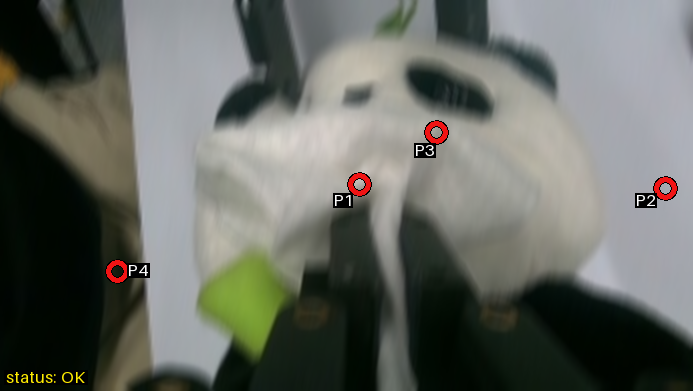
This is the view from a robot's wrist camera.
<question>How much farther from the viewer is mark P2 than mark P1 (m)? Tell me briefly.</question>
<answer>From the viewpoint, mark P2 is farther than mark P1 by approximately 0.127 metres.</answer>
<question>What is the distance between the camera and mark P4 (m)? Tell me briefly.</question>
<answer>Mark P4 sits 0.332 metres from the camera.</answer>
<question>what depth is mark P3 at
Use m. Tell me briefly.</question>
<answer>From the viewpoint of this photo, mark P3 is 0.098 metres away.</answer>
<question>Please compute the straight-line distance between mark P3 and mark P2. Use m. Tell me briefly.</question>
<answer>Straight-line distance, mark P3 to mark P2: 0.192 metres.</answer>
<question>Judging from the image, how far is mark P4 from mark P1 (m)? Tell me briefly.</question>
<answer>The distance separating mark P4 and mark P1 is roughly 0.301 metres.</answer>
